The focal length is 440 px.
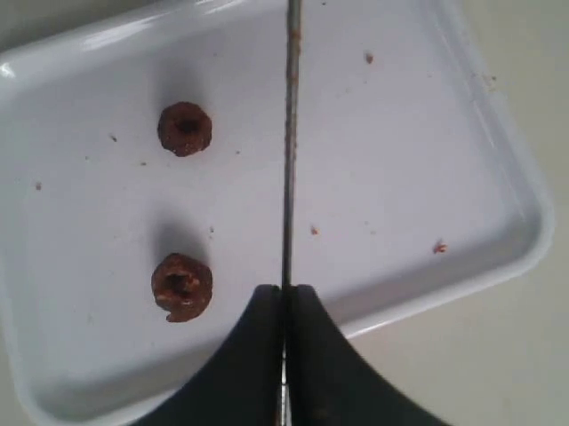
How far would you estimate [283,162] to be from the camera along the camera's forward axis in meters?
0.22

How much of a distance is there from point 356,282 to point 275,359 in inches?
5.14

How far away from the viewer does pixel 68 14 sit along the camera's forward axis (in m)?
0.25

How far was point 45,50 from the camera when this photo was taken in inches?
9.29

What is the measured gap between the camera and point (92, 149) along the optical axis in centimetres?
22.8

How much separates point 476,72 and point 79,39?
0.688ft

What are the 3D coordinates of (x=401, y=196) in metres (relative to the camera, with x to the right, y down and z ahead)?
(0.059, 0.000, 0.218)

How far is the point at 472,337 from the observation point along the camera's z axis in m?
0.20

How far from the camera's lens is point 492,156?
8.70 inches

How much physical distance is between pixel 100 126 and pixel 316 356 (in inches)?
7.58

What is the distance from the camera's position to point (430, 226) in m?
0.21

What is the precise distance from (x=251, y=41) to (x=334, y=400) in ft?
0.69

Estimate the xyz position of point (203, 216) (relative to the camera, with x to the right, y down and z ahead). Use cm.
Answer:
(-4.0, 1.0, 21.9)

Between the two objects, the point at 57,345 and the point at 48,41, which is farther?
the point at 48,41

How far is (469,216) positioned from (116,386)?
0.604 feet

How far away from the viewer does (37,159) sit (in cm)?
22.8

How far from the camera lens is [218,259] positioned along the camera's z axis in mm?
214

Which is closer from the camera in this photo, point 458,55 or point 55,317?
point 55,317

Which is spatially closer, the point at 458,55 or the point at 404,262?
the point at 404,262

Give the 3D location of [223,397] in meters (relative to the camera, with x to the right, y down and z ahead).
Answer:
(-0.009, 0.031, 0.067)

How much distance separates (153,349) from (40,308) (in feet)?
0.19
